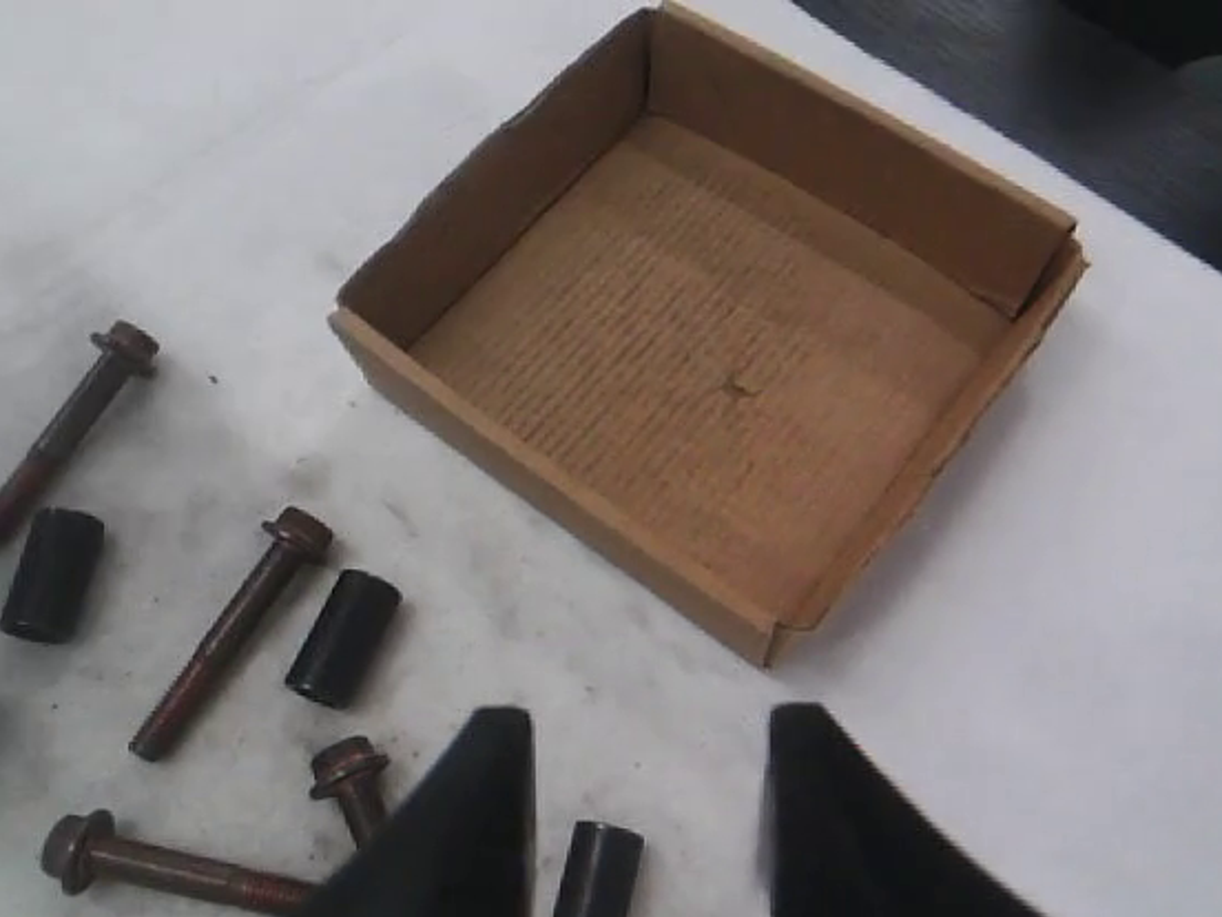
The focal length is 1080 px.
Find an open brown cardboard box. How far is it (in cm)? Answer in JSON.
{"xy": [543, 475], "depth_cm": 27.9}
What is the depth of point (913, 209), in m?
0.34
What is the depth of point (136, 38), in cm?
39.3
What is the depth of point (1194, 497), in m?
0.32
